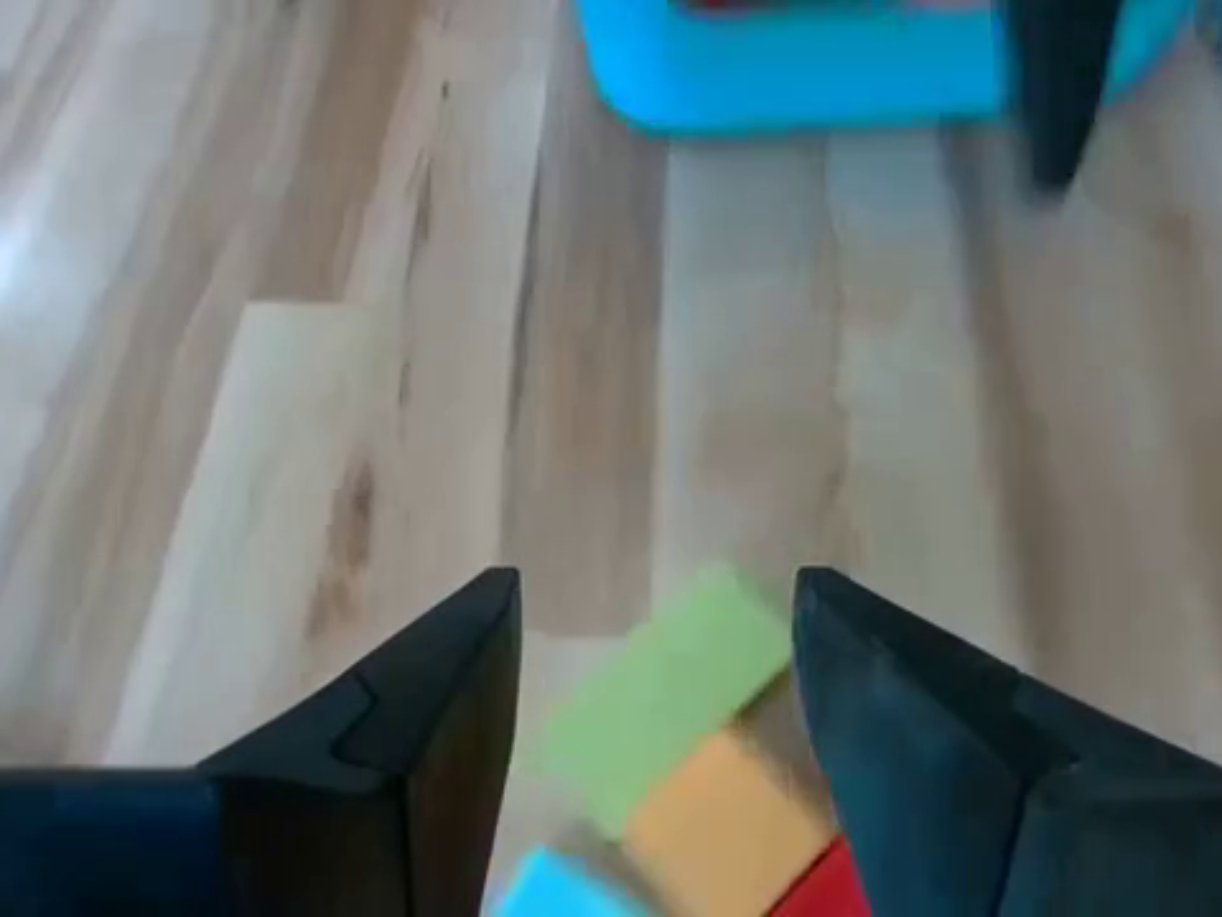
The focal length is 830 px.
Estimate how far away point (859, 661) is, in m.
0.09
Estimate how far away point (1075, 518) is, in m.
0.20
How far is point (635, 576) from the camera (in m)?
0.21
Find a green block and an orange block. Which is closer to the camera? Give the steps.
Green block: at (701, 658), depth ≈ 18.6 cm
Orange block: at (724, 841), depth ≈ 15.3 cm
Depths: 15.3 < 18.6
Closer to the camera: orange block
